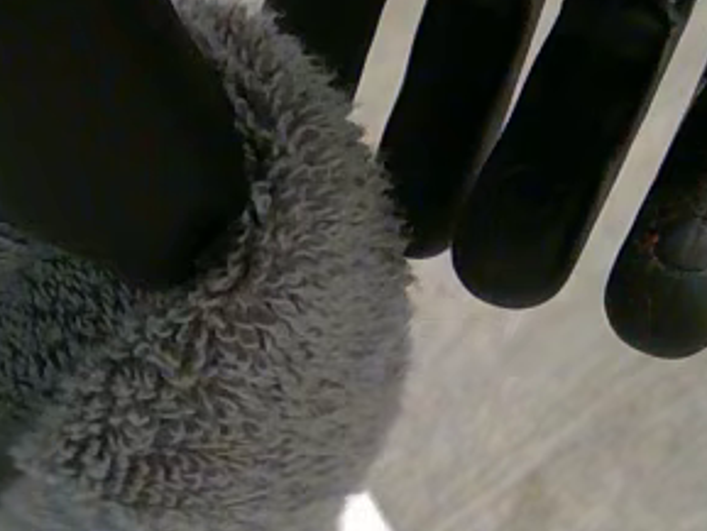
Which one is closer to the lens, the spot at pixel (691, 488) or the spot at pixel (441, 390), in this image? the spot at pixel (691, 488)
Estimate the distance from the camera to the spot at pixel (644, 167). 71.5 centimetres
Quick check: how far is the spot at pixel (644, 167) from the spot at pixel (514, 412)? 20.5 centimetres
